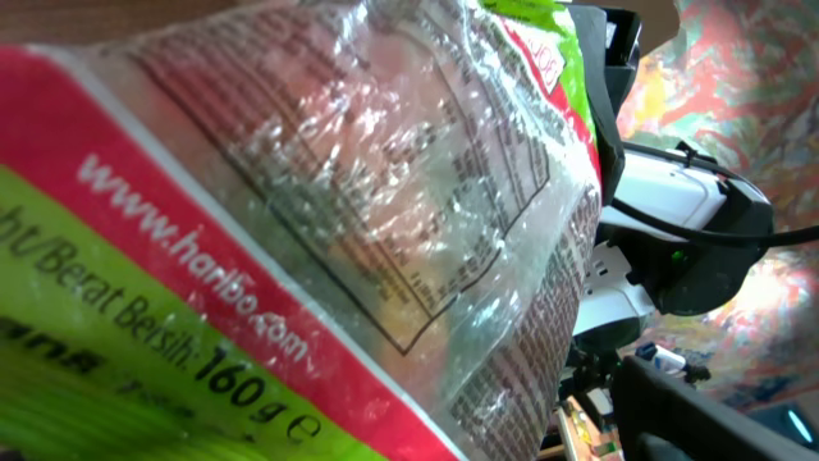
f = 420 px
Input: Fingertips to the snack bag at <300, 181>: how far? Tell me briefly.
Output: The snack bag at <300, 181> is located 5.7 centimeters from the end effector's fingertips.
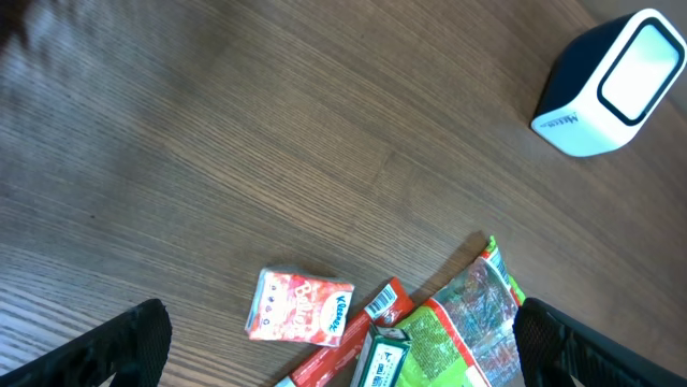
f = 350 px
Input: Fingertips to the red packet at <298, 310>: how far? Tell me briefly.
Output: The red packet at <298, 310> is located 17.6 centimeters from the end effector's fingertips.
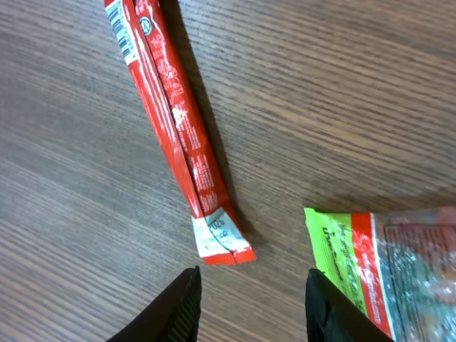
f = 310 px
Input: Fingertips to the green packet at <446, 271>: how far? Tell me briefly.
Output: The green packet at <446, 271> is located 7.7 centimeters from the end effector's fingertips.
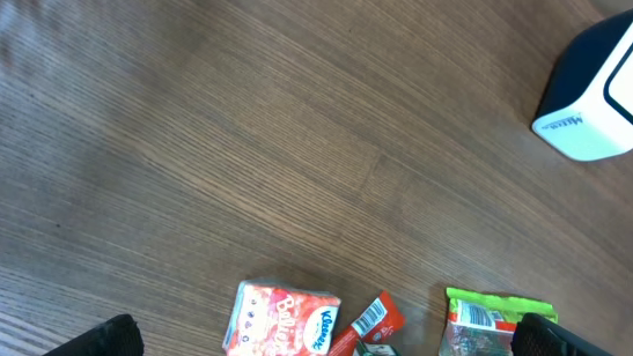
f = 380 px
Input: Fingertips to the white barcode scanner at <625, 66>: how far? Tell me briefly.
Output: The white barcode scanner at <625, 66> is located 37.6 centimeters from the end effector's fingertips.
